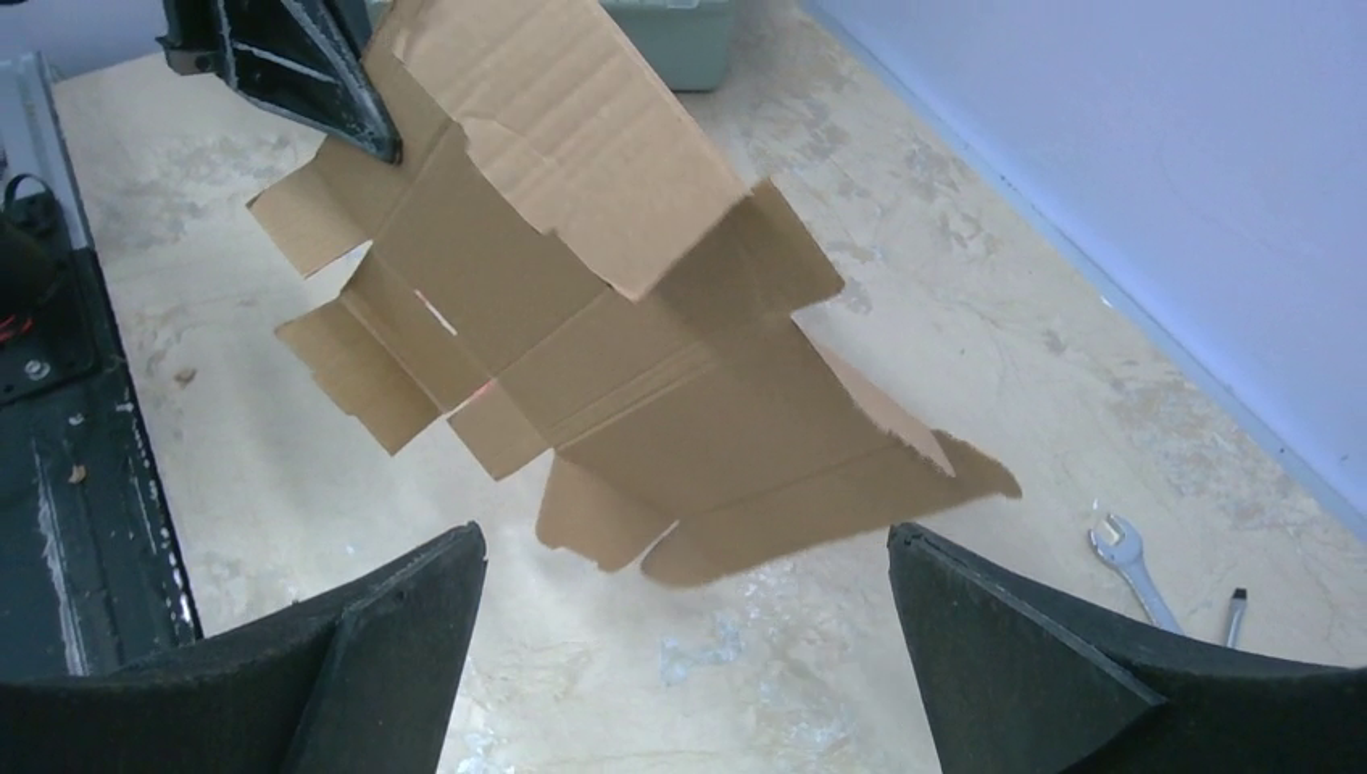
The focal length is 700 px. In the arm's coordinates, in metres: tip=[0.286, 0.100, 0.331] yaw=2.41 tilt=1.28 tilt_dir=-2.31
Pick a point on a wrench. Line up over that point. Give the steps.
Wrench: pixel (1122, 555)
Going straight down, the gripper lands at: (668, 731)
Gap right in the image ≈ 0.310 m
Gap up in the image ≈ 0.104 m
Image right, in the arm's axes = (cos(yaw), sin(yaw)) = (cos(2.41), sin(2.41)) = (-0.744, 0.668)
Image up, in the arm's axes = (-sin(yaw), cos(yaw)) = (-0.668, -0.744)
Move = gap right × image right + gap up × image up = 0.310 × (-0.744, 0.668) + 0.104 × (-0.668, -0.744) = (-0.300, 0.130) m
Target = tip + move = (0.286, 0.100) + (-0.300, 0.130) = (-0.014, 0.230) m
Distance to move = √((-0.300)² + 0.130²) = 0.327 m
Lined up already (within 0.02 m)? 0.327 ≥ 0.02, so no
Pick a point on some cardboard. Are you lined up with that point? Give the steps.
Cardboard: pixel (576, 291)
Going straight down, the gripper lands at: (668, 731)
Gap right in the image ≈ -0.043 m
Gap up in the image ≈ 0.143 m
Image right, in the arm's axes = (cos(yaw), sin(yaw)) = (cos(2.41), sin(2.41)) = (-0.744, 0.668)
Image up, in the arm's axes = (-sin(yaw), cos(yaw)) = (-0.668, -0.744)
Move = gap right × image right + gap up × image up = -0.043 × (-0.744, 0.668) + 0.143 × (-0.668, -0.744) = (-0.064, -0.135) m
Target = tip + move = (0.286, 0.100) + (-0.064, -0.135) = (0.222, -0.035) m
Distance to move = √((-0.064)² + (-0.135)²) = 0.149 m
Lined up (within 0.02 m)? 0.149 ≥ 0.02, so no
